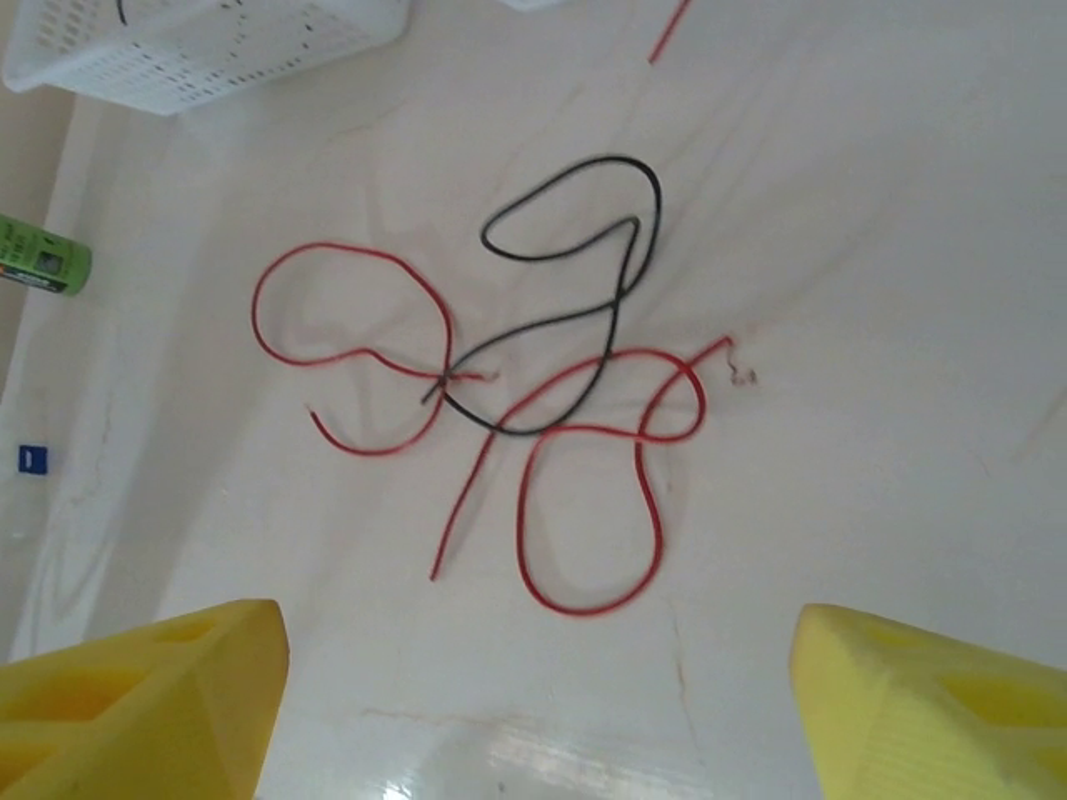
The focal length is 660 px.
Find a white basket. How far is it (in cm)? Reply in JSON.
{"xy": [179, 54], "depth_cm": 42.4}
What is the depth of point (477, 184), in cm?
36.6
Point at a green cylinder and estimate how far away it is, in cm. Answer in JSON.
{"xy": [42, 259], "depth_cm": 55.0}
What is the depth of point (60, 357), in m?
0.58
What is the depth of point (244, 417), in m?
0.43
